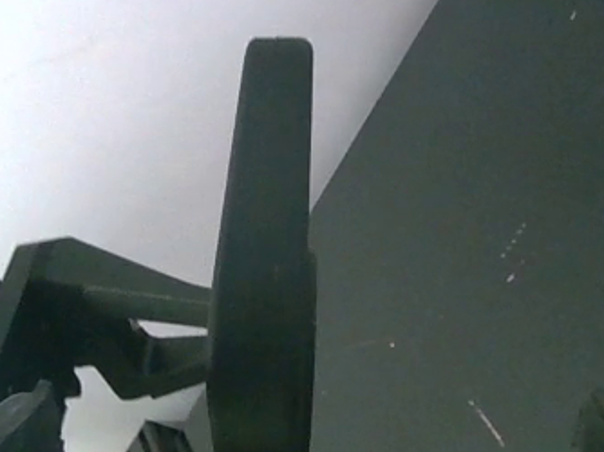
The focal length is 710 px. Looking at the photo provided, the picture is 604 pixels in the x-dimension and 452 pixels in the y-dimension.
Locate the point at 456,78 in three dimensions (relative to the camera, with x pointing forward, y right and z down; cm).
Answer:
(65.1, 14.4, -13.7)

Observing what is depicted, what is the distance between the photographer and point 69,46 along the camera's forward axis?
0.640 m

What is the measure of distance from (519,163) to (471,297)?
0.365 ft

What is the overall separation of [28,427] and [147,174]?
633 mm

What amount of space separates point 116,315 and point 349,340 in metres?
0.420

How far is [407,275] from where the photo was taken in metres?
0.594

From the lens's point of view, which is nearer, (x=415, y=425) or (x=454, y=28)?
(x=415, y=425)

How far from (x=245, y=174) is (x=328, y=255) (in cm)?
59.3

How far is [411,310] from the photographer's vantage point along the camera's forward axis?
574 millimetres

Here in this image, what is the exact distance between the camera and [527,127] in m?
0.557

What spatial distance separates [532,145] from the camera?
1.788 feet

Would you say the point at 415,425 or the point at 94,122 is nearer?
the point at 415,425

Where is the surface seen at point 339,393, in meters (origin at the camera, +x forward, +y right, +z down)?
(0.599, 0.031, 0.138)

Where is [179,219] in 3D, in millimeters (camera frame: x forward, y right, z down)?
(732, -126, -7)

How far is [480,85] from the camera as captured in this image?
62.2 cm

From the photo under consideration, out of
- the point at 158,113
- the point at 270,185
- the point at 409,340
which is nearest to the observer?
the point at 270,185

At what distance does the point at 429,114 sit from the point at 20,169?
385 mm

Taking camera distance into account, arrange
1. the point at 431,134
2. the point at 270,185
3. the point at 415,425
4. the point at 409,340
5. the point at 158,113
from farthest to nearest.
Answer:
the point at 158,113, the point at 431,134, the point at 409,340, the point at 415,425, the point at 270,185

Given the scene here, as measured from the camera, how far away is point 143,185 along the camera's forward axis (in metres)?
0.706

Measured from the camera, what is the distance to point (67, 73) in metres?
0.646

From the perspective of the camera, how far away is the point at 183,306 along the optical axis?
0.684 feet

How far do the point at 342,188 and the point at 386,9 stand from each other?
8.04 inches

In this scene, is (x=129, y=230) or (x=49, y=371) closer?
(x=49, y=371)
